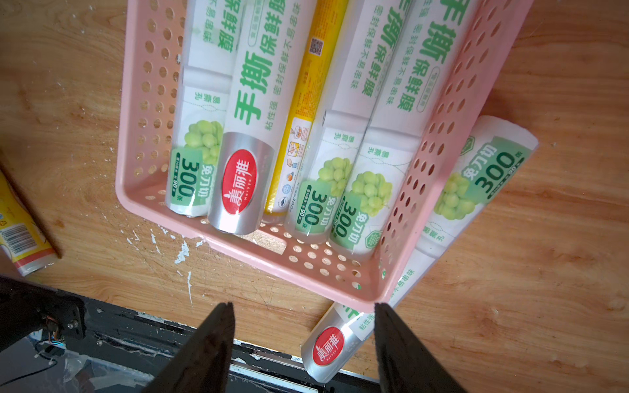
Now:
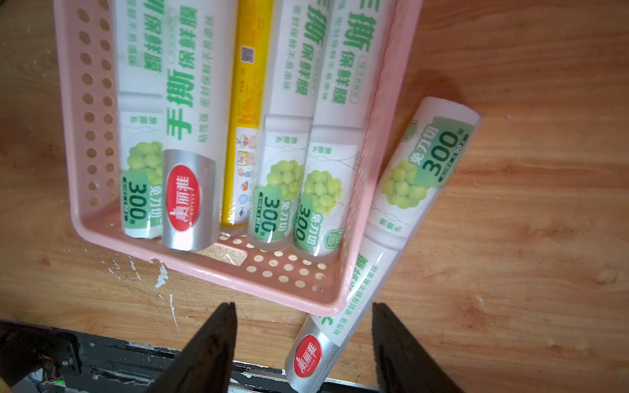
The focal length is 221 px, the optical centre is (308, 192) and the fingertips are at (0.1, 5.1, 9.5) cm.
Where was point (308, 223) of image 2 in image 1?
[352, 221]
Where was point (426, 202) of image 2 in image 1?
[472, 216]
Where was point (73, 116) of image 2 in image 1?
[132, 82]
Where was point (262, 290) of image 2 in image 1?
[306, 280]
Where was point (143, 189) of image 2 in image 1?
[196, 168]
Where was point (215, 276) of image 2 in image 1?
[259, 261]
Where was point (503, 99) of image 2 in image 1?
[552, 126]
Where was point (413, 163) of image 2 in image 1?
[465, 178]
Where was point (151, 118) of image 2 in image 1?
[215, 97]
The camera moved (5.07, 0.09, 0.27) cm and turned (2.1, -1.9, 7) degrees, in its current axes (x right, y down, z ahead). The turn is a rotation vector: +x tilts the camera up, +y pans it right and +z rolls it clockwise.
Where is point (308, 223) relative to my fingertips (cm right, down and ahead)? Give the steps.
Same point in image 1: (352, 221)
Lens distortion: small
Without the rotation = (352, 221) rotated by (-2.1, 1.9, -7) degrees = (364, 223)
Disparity in x = 364 - 308 = 56 px
Pixels from centre = 364 - 308 = 56 px
Depth = (focal length · move right - pixels from centre · move ahead) / disparity = (221 · 5.07 - 56 · 0.27) / 56 = (1120.47 - 15.12) / 56 = 1105.35 / 56 = 19.7 cm
Right of the camera ≈ 0.0 cm
Down from the camera ≈ 2.6 cm
From the fingertips = (right, down, depth) - fingertips = (0.0, 2.6, 19.7) - (0.1, 5.1, 9.5) = (-0.1, -2.5, 10.2) cm
Between the fingers? no
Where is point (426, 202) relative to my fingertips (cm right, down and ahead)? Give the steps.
Same point in image 1: (472, 216)
Lens distortion: small
Without the rotation = (472, 216) rotated by (-2.1, 1.9, -7) degrees = (486, 204)
Disparity in x = 486 - 426 = 60 px
Pixels from centre = 486 - 308 = 178 px
Depth = (focal length · move right - pixels from centre · move ahead) / disparity = (221 · 5.07 - 178 · 0.27) / 60 = (1120.47 - 48.06) / 60 = 1072.41 / 60 = 17.9 cm
Right of the camera = (x - centre x) · depth / focal length = (426 - 308) · 17.9 / 221 = 9.6 cm
Down from the camera = (y - centre y) · depth / focal length = (202 - 192) · 17.9 / 221 = 0.8 cm
From the fingertips = (right, down, depth) - fingertips = (9.6, 0.8, 17.9) - (0.1, 5.1, 9.5) = (9.5, -4.3, 8.4) cm
Between the fingers? no
